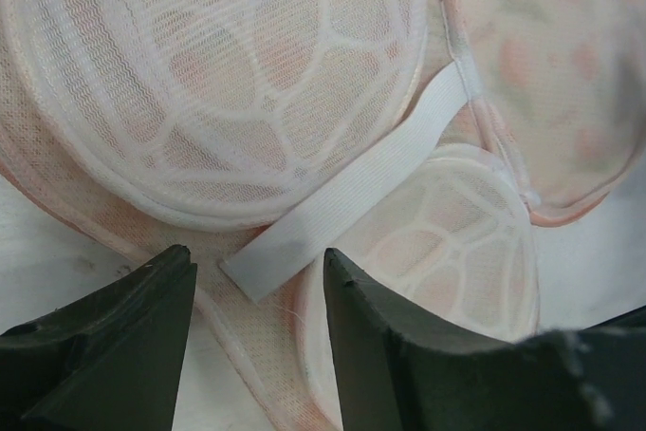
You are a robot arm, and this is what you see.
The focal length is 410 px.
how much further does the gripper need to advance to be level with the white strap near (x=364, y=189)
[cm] 4.5 cm
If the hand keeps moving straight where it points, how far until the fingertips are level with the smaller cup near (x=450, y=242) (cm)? 4.6 cm
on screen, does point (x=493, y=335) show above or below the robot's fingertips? below
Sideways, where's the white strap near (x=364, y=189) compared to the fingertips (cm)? right 4.8 cm
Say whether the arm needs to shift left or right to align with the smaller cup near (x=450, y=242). right
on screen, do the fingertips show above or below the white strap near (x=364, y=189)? below
